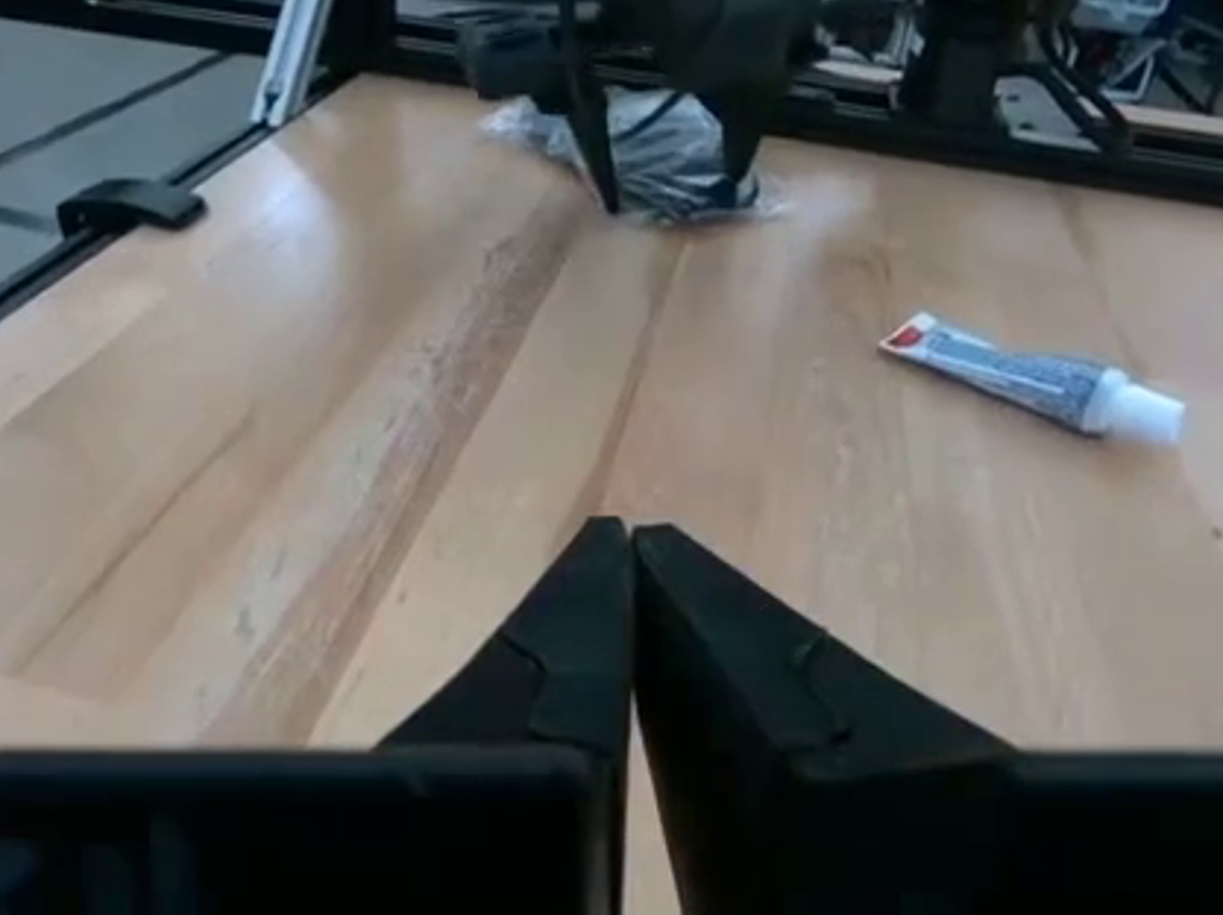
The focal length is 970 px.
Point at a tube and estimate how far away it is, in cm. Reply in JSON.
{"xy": [1083, 391], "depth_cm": 32.8}
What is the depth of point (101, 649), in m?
0.234
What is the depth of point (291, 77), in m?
0.532
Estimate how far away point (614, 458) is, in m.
0.308
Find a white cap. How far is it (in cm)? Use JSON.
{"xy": [1142, 414], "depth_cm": 31.9}
